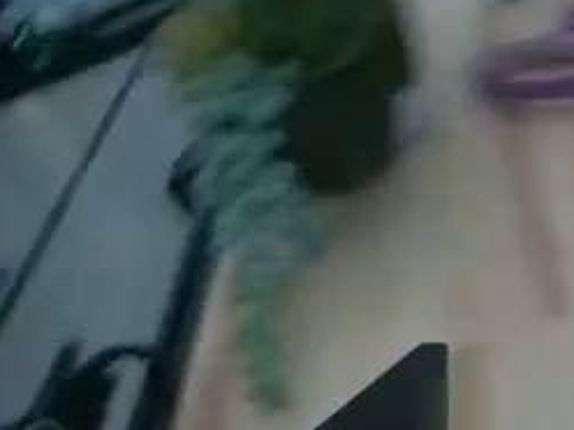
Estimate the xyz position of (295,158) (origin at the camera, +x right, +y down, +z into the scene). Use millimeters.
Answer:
(5, -22, 301)

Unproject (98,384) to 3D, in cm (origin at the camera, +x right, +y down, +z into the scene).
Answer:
(-6.0, 5.7, 26.6)

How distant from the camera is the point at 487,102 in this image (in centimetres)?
31.6

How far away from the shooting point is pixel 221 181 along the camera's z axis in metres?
0.29

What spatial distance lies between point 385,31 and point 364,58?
13 mm

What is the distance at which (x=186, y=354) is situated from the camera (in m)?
0.29

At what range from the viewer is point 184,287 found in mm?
331

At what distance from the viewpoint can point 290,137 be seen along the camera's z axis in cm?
29.0

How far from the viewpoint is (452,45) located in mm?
369

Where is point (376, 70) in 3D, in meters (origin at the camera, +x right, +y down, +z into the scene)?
(0.034, -0.053, 0.278)

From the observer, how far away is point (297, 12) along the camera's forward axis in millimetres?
270

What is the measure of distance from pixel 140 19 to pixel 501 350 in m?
0.45

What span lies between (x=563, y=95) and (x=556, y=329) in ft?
0.39

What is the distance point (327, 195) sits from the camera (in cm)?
32.4

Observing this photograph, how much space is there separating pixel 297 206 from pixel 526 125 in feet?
0.32

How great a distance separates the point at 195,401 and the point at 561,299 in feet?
0.43

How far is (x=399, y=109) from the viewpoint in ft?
0.98
